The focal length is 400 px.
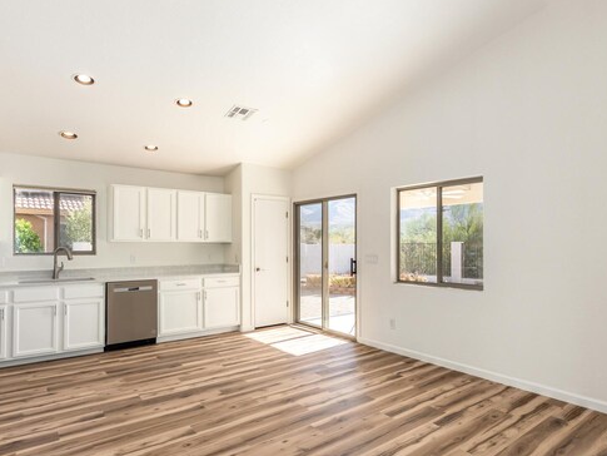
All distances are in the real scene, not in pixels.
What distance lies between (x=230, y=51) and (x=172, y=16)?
0.57 meters

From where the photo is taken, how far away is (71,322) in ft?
15.6

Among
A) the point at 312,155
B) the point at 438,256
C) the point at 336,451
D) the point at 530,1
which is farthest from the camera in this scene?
the point at 312,155

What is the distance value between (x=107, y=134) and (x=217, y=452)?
3679 mm

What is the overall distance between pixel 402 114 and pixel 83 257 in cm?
441

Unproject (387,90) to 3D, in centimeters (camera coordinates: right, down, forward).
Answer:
(92, -149, 442)

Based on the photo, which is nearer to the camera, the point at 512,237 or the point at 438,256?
the point at 512,237

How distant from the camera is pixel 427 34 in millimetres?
3571

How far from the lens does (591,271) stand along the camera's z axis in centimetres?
314

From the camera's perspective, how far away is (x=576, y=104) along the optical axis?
10.7 ft

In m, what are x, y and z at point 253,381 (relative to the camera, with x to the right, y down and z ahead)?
(-0.48, 1.48, 3.85)

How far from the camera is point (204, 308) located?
5657 mm

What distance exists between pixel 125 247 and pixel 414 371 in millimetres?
4119

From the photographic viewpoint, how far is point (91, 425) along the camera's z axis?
298 centimetres

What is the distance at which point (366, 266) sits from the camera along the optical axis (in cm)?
515

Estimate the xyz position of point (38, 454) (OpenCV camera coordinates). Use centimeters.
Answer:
(-168, 144, 258)

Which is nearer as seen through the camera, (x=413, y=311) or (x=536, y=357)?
(x=536, y=357)

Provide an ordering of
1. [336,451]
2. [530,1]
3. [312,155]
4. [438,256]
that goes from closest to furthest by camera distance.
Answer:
[336,451], [530,1], [438,256], [312,155]

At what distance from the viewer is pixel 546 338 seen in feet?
11.1

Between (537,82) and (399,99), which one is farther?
(399,99)

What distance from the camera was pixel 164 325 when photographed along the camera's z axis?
537cm

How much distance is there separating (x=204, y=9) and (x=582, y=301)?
3698 millimetres

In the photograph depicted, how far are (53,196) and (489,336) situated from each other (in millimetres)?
5416
